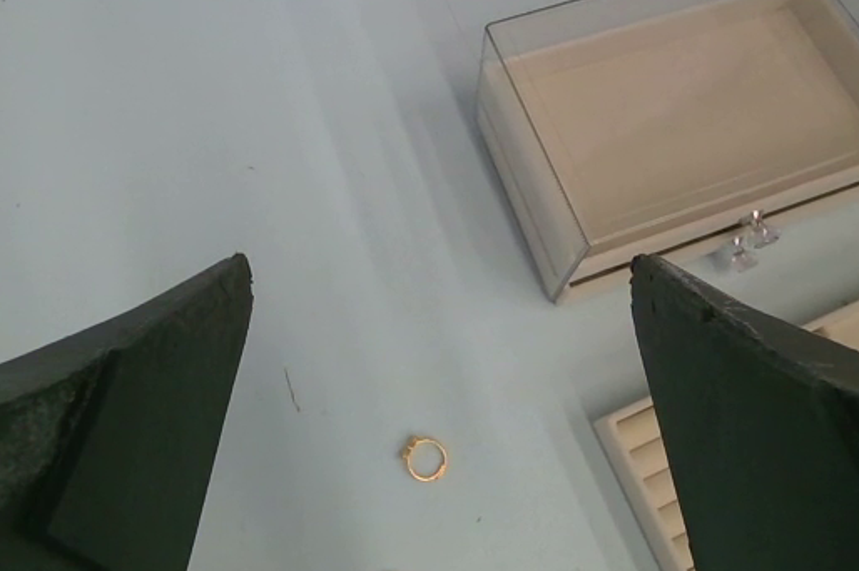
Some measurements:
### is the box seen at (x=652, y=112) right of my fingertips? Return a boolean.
True

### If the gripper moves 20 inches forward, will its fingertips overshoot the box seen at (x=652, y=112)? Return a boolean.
True

